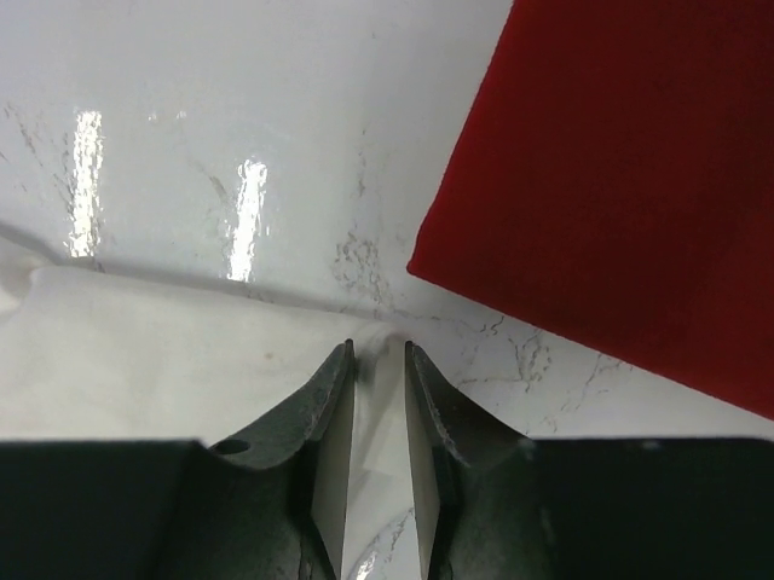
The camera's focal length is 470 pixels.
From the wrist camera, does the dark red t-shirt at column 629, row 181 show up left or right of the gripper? right
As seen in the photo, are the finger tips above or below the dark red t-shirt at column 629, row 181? below
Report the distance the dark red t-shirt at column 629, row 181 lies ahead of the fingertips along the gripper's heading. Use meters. 0.013
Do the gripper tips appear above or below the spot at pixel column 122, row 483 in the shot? above
